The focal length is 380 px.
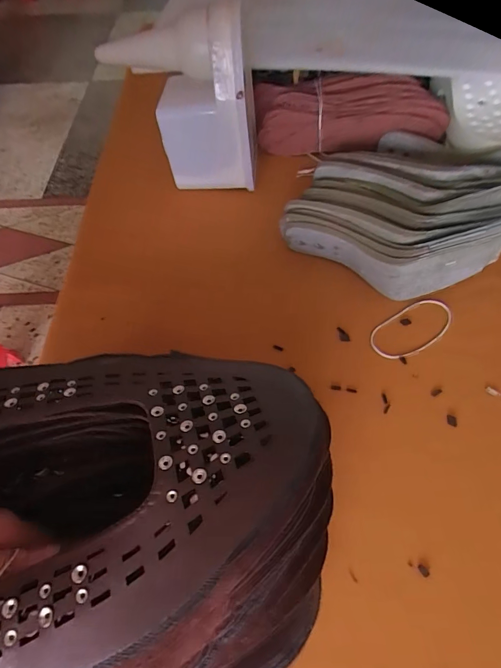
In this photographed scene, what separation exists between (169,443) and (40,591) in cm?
9.6

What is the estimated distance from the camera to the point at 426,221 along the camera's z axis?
38.8 cm

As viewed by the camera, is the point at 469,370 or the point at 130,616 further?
the point at 469,370

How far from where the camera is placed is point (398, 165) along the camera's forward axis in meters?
0.457

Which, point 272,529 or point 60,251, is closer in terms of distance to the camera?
point 272,529

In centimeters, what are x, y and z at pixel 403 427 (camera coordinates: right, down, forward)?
(14.3, 8.7, 35.4)

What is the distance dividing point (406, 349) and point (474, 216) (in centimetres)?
15.0

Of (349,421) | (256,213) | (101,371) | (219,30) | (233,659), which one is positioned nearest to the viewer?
(233,659)

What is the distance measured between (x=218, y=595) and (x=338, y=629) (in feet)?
0.462

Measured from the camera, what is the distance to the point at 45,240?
1.440 meters

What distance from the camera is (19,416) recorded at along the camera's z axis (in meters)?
0.253

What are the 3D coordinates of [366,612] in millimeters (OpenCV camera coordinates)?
(86, 205, 278)

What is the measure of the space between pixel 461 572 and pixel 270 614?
16.3 cm

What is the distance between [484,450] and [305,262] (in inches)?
10.84

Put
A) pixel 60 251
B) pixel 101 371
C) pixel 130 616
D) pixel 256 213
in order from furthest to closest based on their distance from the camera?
pixel 60 251
pixel 256 213
pixel 101 371
pixel 130 616

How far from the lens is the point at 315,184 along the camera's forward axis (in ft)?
1.559

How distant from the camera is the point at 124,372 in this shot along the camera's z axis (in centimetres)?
28.6

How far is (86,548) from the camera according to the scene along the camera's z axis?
0.205 m

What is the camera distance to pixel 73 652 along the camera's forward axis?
18.3cm

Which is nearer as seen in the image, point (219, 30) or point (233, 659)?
point (233, 659)

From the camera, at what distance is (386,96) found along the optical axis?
51.1 cm

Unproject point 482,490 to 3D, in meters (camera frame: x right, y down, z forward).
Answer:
(0.196, 0.133, 0.320)

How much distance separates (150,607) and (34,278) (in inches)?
55.73
